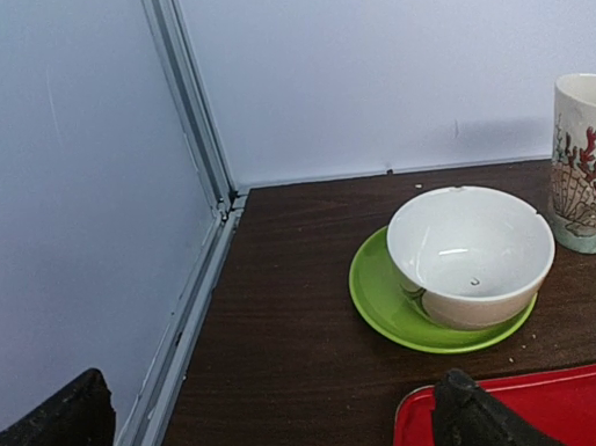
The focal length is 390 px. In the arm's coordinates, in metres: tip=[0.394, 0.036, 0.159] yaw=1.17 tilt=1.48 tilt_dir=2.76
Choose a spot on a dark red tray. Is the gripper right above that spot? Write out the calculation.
Dark red tray: at (579, 404)
Going straight down, the gripper lands: below the picture
Offset right in the picture ≈ 0.169 m
Offset up in the picture ≈ 0.027 m
Picture right, in the arm's axes = (cos(yaw), sin(yaw)) = (cos(1.17), sin(1.17)) = (0.390, 0.921)
Picture up, in the arm's axes = (-sin(yaw), cos(yaw)) = (-0.921, 0.390)
Move = offset right × picture right + offset up × picture up = 0.169 × (0.390, 0.921) + 0.027 × (-0.921, 0.390) = (0.041, 0.166) m
New position = tip + move = (0.394, 0.036) + (0.041, 0.166) = (0.435, 0.202) m
Distance to move = √(0.041² + 0.166²) = 0.171 m
Lined up (within 0.02 m)? 0.171 ≥ 0.02, so no
